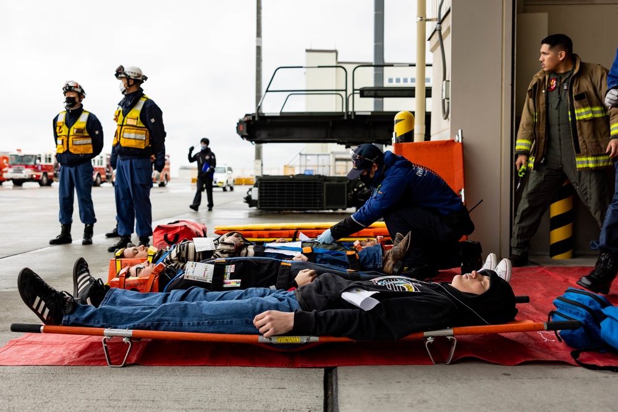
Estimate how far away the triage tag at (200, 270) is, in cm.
311.3
